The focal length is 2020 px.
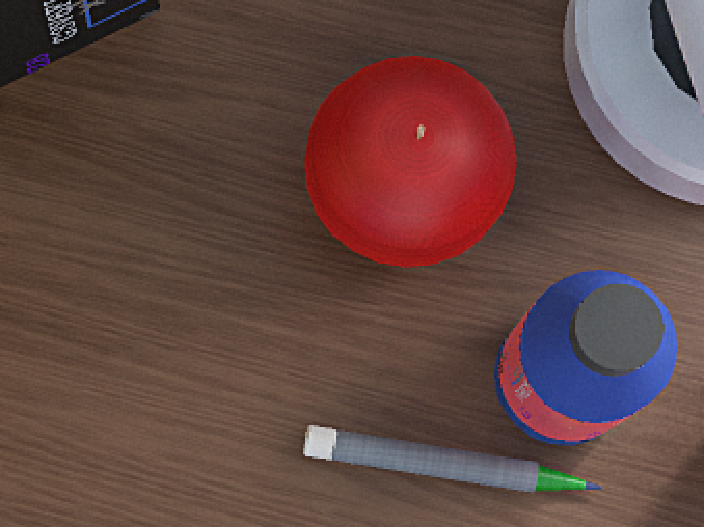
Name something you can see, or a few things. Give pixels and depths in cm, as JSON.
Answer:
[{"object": "marker", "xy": [437, 461], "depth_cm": 78.6}]

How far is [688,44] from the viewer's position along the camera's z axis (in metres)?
0.72

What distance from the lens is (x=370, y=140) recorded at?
0.75 m

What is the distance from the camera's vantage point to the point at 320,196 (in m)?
0.77

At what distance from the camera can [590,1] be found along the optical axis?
80.4cm

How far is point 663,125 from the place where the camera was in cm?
79.6

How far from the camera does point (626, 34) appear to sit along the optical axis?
802mm

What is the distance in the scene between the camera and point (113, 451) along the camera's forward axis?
791 millimetres

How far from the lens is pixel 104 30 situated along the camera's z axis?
0.82 m
